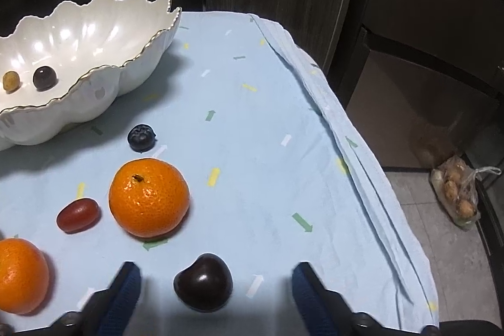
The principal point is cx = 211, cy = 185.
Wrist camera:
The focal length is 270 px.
### Give me the signed offset of the blueberry from the camera along each of the axes x right, y down, z forward, in inches.
(-2.2, -1.6, 7.3)

